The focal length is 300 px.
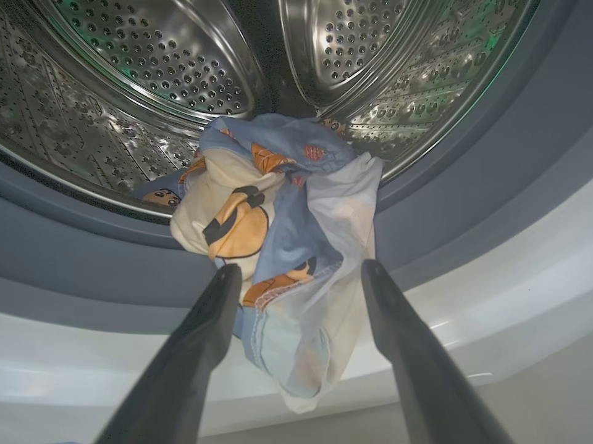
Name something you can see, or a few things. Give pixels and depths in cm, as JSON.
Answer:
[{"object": "light-blue cartoon-print clothes", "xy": [262, 215], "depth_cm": 18.3}]

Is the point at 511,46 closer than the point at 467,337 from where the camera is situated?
Yes

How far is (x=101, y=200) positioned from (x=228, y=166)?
86mm

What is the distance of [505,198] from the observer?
0.14 metres

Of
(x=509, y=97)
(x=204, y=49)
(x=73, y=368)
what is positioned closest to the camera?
(x=509, y=97)

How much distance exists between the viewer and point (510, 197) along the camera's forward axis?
138mm

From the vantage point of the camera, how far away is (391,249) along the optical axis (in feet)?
0.59

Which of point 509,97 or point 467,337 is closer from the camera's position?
point 509,97

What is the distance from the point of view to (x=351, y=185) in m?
0.21

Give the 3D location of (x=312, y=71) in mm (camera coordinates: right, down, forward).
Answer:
(22, -224, 442)

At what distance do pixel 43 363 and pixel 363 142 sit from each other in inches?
15.45

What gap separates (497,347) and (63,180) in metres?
0.32

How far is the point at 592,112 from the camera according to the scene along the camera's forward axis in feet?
0.35

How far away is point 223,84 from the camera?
17.48 inches

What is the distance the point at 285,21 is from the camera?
374mm

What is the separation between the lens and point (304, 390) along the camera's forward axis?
15.3 centimetres

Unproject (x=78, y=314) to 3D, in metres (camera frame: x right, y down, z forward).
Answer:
(-0.109, 0.046, 0.154)

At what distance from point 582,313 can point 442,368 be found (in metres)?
0.22
